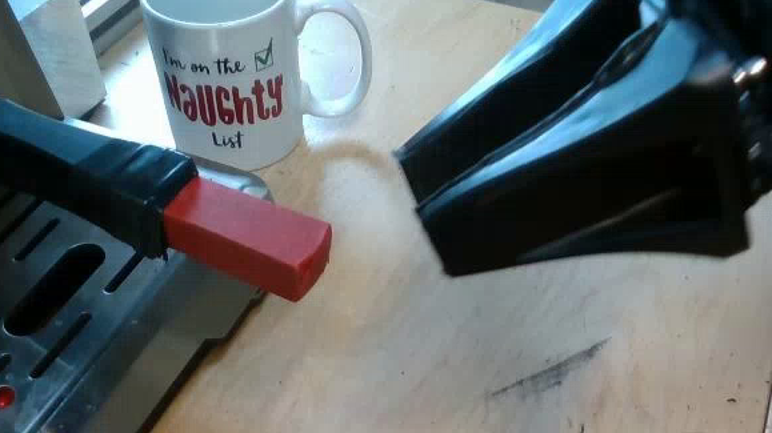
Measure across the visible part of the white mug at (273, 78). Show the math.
Real size: about 12.2 cm
Edges: (159, 78), (370, 78)
Apparent size = 370 - 159 = 211 px
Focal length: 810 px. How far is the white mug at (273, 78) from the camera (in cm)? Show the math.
Depth = focal length * real size / apparent size = 810 * 12.2 / 211 = 46.8 cm
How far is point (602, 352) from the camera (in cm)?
39.2
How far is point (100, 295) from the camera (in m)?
0.343
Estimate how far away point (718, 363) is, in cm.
38.7
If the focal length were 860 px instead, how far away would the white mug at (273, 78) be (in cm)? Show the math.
Depth = focal length * real size / apparent size = 860 * 12.2 / 211 = 49.7 cm
